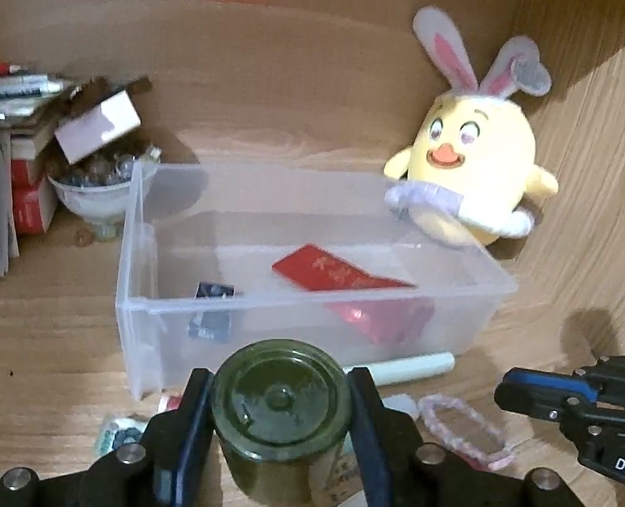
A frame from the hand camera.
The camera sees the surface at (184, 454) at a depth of 7.4 cm.
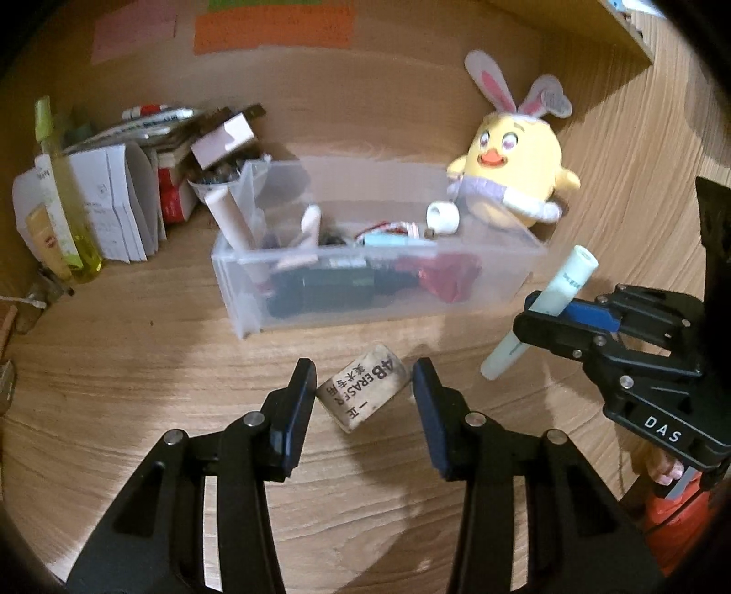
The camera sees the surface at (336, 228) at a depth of 31.4 cm.
